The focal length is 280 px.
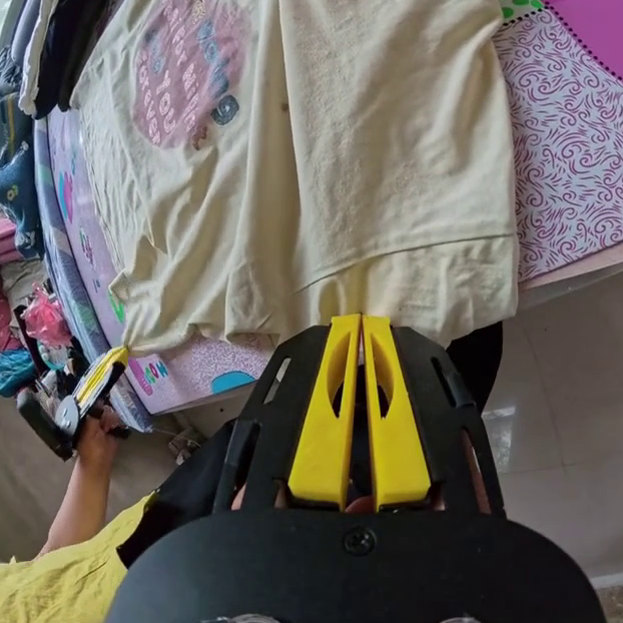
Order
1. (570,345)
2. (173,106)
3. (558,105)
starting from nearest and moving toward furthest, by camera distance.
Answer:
1. (558,105)
2. (173,106)
3. (570,345)

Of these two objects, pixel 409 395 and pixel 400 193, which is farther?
pixel 400 193

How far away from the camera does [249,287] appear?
0.20 metres

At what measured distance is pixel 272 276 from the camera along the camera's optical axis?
0.648ft

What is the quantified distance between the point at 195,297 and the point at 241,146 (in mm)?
163

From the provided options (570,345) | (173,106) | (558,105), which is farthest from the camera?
(570,345)

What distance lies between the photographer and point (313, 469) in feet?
0.20

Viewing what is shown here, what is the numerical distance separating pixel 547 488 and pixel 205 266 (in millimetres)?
1477

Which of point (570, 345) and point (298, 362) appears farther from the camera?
point (570, 345)

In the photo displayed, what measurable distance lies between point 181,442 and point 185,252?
3.17 meters

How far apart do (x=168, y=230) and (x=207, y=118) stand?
122 millimetres

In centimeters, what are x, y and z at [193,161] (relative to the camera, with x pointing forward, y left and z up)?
(21.9, 10.6, 12.9)

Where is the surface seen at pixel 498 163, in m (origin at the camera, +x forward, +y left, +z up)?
(0.100, -0.083, 0.070)

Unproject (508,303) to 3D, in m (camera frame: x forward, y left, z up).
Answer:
(0.119, -0.098, 0.005)

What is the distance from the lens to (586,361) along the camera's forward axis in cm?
59.8

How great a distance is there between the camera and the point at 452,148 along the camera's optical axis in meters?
0.11

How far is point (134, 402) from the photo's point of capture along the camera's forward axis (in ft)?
2.56

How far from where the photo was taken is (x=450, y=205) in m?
0.12

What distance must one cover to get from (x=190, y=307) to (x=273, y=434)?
26.6cm

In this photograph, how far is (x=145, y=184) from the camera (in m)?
0.28

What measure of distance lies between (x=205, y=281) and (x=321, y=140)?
0.18 metres

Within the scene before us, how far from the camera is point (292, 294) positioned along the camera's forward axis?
0.20 m
